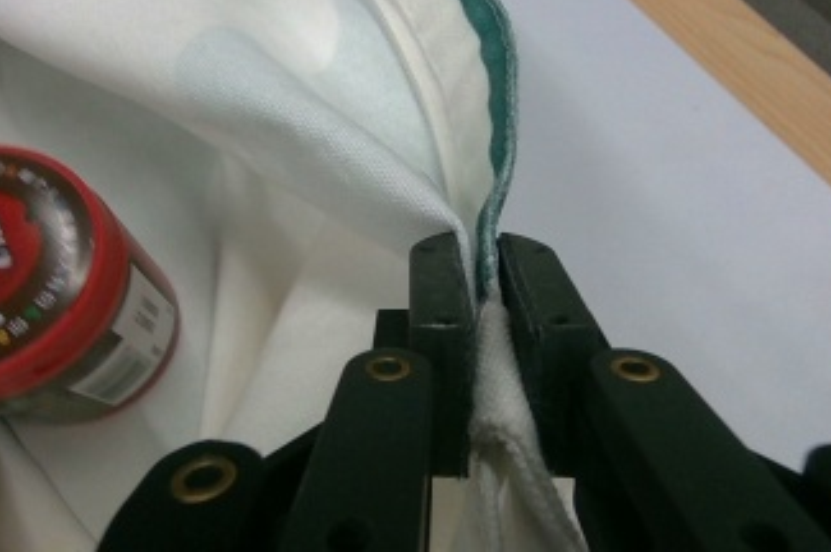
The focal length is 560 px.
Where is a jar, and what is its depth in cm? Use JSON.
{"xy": [37, 318], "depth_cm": 12.9}
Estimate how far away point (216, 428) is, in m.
0.188
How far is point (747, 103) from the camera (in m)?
0.316
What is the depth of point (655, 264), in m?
0.244
